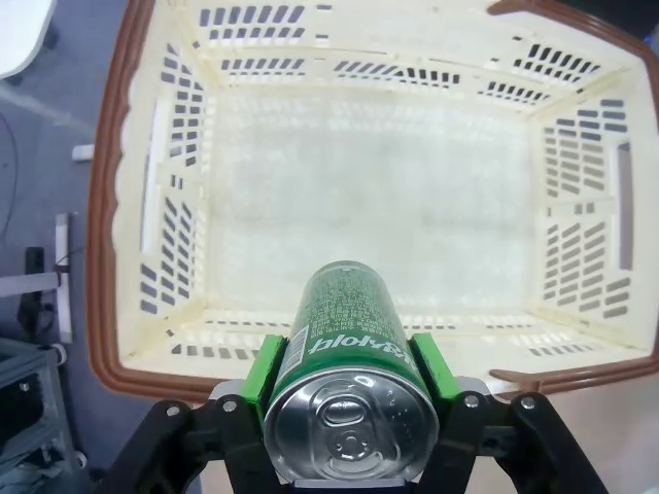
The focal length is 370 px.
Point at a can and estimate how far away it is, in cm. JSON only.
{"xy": [351, 416], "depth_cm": 9.9}
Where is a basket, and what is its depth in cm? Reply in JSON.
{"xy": [463, 148], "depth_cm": 37.8}
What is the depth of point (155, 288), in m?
0.240
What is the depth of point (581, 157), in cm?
29.6
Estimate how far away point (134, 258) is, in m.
0.202
